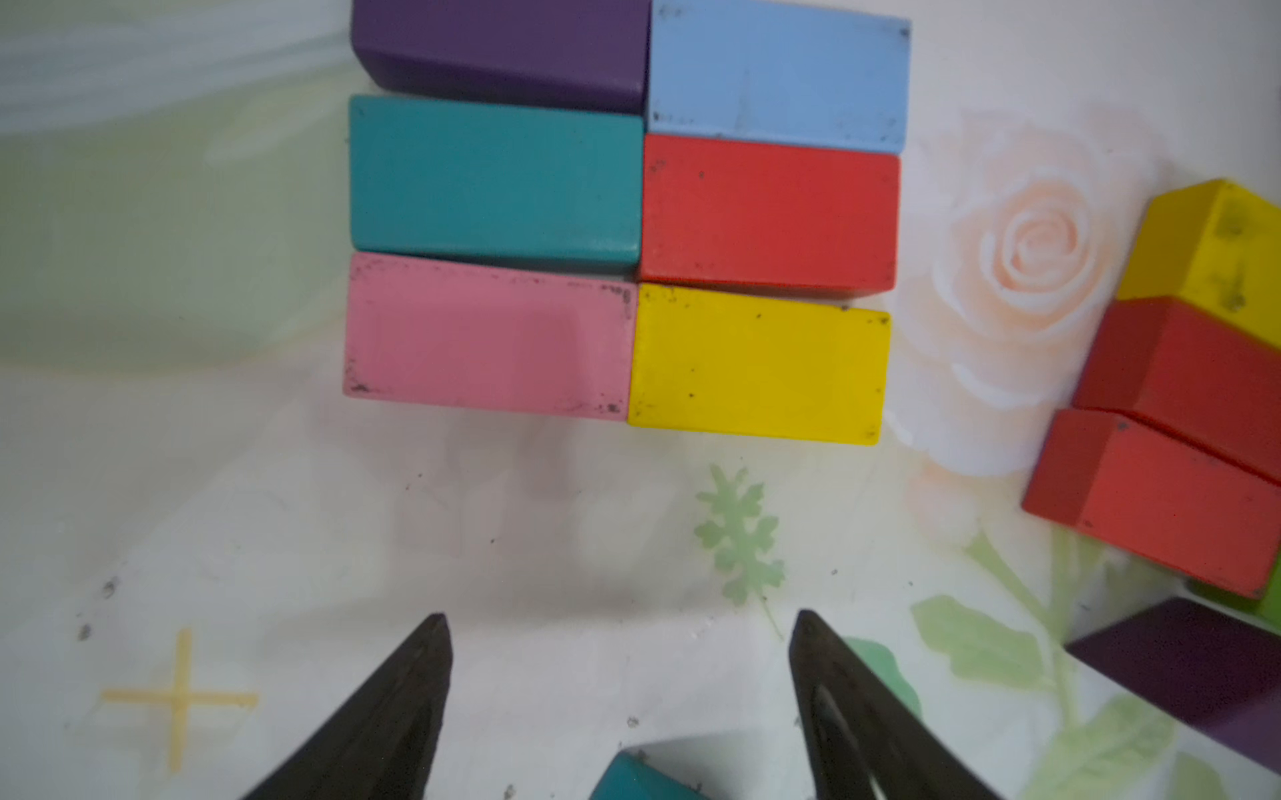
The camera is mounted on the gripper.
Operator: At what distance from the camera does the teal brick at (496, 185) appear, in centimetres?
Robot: Roughly 9 centimetres.
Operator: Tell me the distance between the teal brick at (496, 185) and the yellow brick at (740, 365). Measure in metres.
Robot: Roughly 0.06 metres.
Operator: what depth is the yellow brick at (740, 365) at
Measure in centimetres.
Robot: Roughly 10 centimetres.
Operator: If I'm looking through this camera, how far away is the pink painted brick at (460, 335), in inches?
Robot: Roughly 4 inches.
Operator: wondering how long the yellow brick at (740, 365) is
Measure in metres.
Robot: Roughly 0.06 metres.
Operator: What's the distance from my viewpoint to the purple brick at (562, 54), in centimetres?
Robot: Roughly 9 centimetres.
